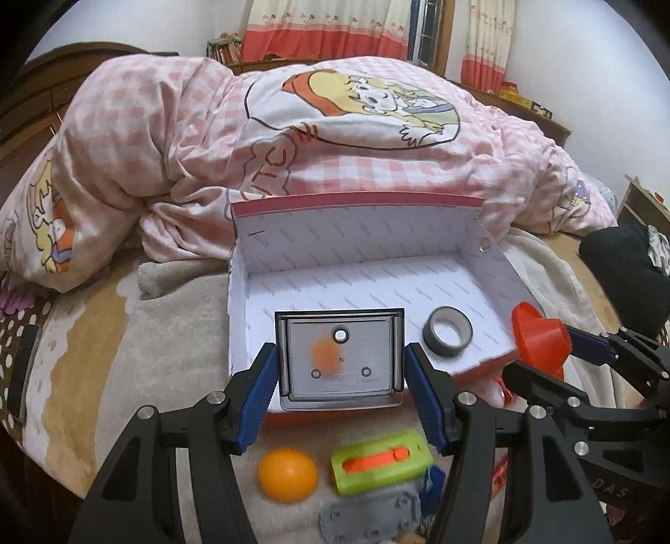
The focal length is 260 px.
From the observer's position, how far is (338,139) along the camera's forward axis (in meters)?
0.257

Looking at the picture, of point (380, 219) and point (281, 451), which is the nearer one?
point (281, 451)

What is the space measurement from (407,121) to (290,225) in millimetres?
219

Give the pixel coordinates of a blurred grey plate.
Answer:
(367, 517)

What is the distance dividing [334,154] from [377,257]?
0.426ft

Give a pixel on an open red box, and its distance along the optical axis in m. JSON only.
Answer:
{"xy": [360, 234], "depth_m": 0.265}

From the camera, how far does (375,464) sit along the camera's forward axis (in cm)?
14.0

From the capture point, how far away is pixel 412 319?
0.800 feet

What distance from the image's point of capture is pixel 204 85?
236 mm

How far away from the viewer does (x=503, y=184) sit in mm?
271

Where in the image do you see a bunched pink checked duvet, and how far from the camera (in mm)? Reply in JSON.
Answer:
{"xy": [335, 137], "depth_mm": 256}

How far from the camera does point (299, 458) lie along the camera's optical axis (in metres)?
0.130

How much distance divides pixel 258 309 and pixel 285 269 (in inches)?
2.28

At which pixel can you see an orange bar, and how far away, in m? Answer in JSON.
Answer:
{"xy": [382, 460], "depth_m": 0.143}

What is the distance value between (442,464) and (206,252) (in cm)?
30.1

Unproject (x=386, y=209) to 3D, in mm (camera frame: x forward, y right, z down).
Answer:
(244, 46, -70)

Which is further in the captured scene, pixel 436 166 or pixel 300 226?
pixel 436 166

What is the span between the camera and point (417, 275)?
0.287 m

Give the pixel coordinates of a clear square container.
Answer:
(340, 360)

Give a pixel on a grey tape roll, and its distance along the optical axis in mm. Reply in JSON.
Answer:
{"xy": [448, 336], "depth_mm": 231}

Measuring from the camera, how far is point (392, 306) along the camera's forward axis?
25.3 cm

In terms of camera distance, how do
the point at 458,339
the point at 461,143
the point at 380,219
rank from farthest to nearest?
the point at 461,143 > the point at 380,219 > the point at 458,339

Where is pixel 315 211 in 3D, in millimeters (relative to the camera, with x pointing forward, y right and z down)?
(233, -23, -64)
